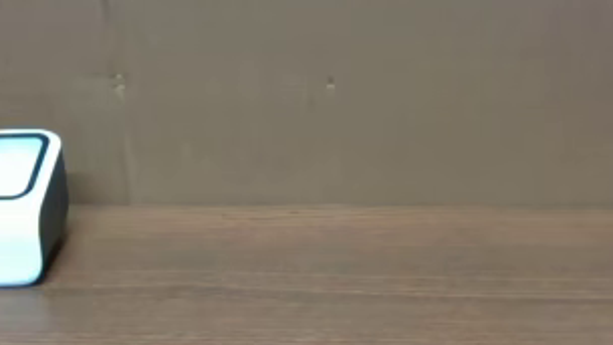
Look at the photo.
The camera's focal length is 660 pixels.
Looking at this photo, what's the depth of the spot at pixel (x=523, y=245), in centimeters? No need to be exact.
56 centimeters
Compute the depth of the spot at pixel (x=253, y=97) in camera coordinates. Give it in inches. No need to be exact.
24 inches
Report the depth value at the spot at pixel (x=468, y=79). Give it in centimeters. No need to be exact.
60 centimeters
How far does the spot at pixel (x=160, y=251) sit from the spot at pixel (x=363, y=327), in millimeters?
198 millimeters
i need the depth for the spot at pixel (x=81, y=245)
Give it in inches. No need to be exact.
22 inches
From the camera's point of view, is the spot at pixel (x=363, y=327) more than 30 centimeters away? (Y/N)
Y
